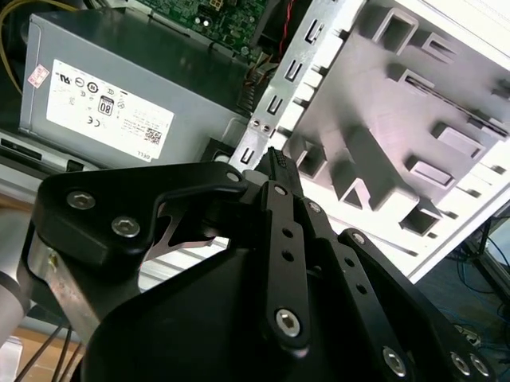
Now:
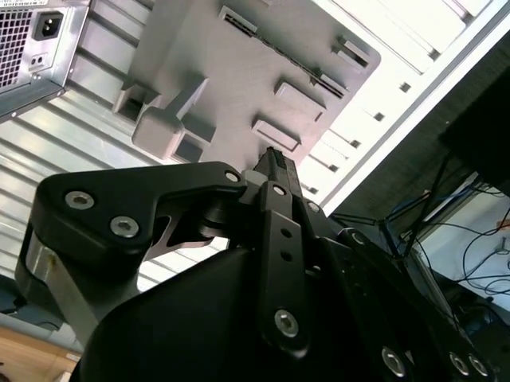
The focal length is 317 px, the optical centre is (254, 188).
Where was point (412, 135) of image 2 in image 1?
hidden
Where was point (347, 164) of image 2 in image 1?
[491, 190]
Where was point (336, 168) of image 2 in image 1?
[479, 194]
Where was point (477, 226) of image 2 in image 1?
out of view
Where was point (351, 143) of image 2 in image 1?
[496, 170]
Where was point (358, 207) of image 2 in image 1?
hidden
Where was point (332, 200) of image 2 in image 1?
[472, 223]
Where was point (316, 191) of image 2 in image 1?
[456, 216]
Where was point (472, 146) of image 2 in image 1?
out of view
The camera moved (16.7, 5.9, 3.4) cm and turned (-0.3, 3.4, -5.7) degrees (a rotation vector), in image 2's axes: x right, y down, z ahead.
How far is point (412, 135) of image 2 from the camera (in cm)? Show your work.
Same point in image 1: hidden, so can't triangulate
Depth by eye ~ 121.2 cm
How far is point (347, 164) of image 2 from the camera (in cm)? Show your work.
Same point in image 1: (491, 190)
Lens distortion: small
Corrected for the turn = (491, 190) rotated by (0.3, -3.4, 5.7) degrees = (462, 210)
Parallax in x = 462 - 347 = 115 px
Pixels from centre = 462 - 254 = 208 px
Depth = (focal length * move right - pixels from centre * move ahead) / parallax = (317 * 16.7 - 208 * 3.4) / 115 = (5293.9 - 707.2) / 115 = 4586.7 / 115 = 39.9 cm
